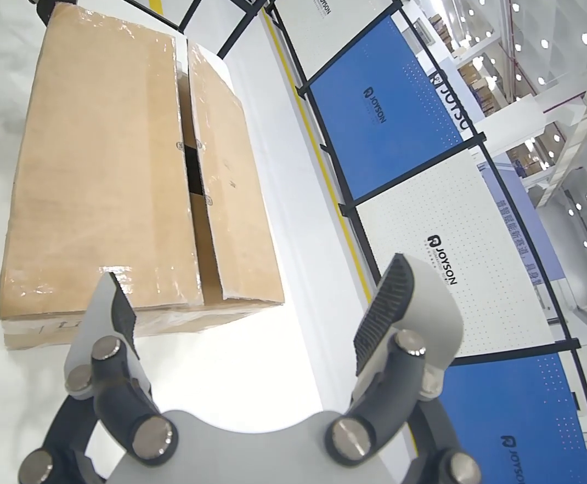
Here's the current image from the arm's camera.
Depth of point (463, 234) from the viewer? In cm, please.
209.1 cm
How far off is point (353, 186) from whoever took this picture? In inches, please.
103.6 in
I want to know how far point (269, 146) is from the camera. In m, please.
2.050 m
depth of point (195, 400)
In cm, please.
35.1 cm
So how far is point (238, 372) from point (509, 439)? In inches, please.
90.4 in
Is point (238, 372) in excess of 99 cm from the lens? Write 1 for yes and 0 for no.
0
